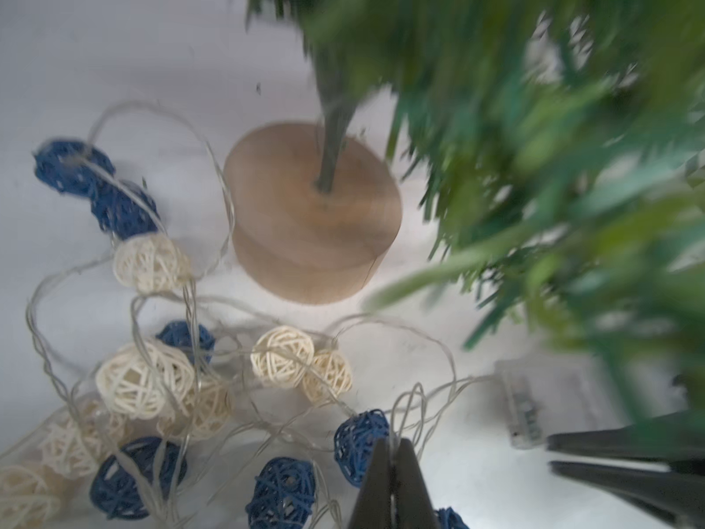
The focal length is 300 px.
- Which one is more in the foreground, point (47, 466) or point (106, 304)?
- Point (47, 466)
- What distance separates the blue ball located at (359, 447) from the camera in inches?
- Around 4.9in
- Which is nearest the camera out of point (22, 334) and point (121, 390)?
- Point (121, 390)
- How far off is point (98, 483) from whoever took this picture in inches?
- Around 5.0in
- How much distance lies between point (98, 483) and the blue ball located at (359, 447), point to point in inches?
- Around 4.3in
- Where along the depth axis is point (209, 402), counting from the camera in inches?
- Around 5.8in
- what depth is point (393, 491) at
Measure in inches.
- Around 2.8in
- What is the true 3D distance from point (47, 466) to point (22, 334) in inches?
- Around 2.6in
